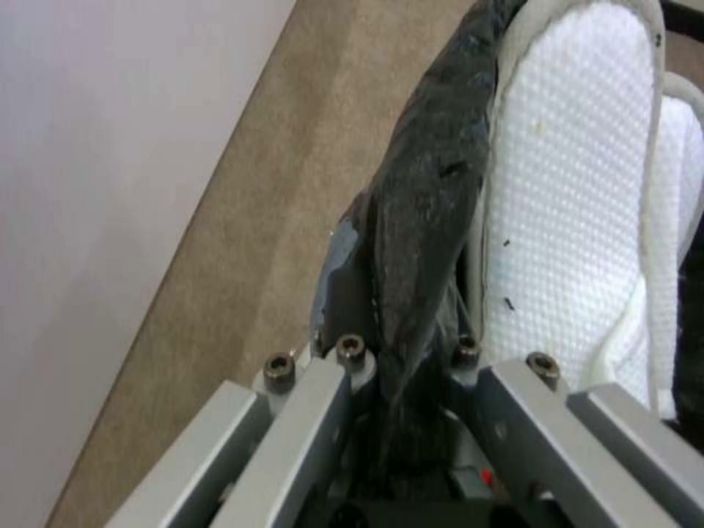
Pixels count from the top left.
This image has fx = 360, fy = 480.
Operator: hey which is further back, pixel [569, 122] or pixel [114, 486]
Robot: Pixel [114, 486], I'd say.
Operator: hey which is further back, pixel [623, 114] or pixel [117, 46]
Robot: Pixel [117, 46], I'd say.
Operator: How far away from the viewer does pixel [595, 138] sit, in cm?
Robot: Estimated at 12.4 centimetres.
